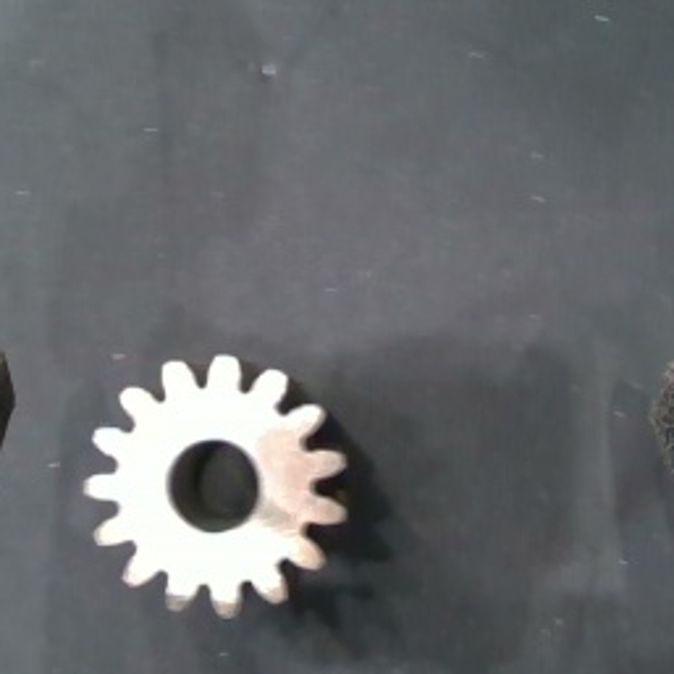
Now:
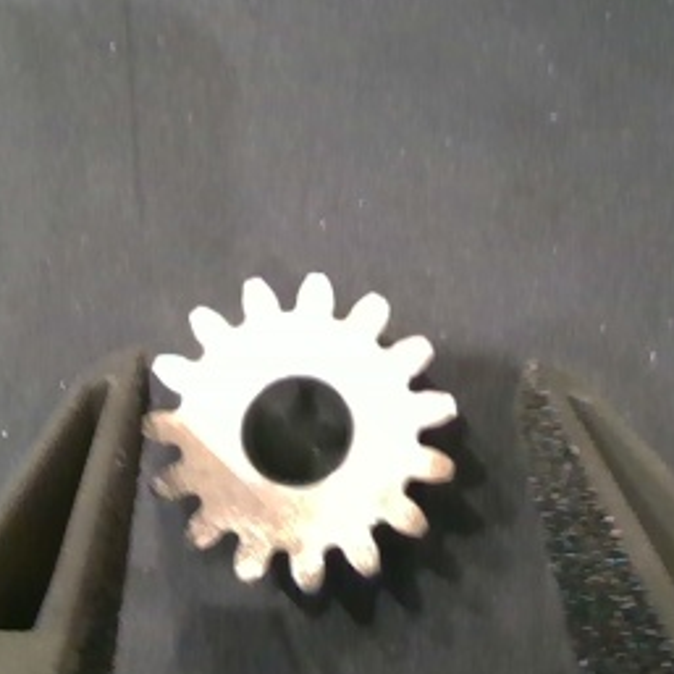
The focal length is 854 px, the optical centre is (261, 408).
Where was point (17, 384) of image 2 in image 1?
[61, 422]
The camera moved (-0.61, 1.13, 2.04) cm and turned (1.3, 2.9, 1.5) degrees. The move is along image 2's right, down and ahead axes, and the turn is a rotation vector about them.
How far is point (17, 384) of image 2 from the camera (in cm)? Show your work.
In image 1: (61, 422)
Lens distortion: small
With the camera's turn undone = (61, 422) rotated by (-1.3, -2.9, -1.5) degrees = (15, 448)
Parallax in y = 448 - 384 = 64 px
Pixels from centre = 448 - 408 = 40 px
Depth = (focal length * move down - pixels from centre * move ahead) / parallax = (854 * 1.13 - 40 * 2.04) / 64 = (965.02 - 81.6) / 64 = 883.42 / 64 = 13.8 cm
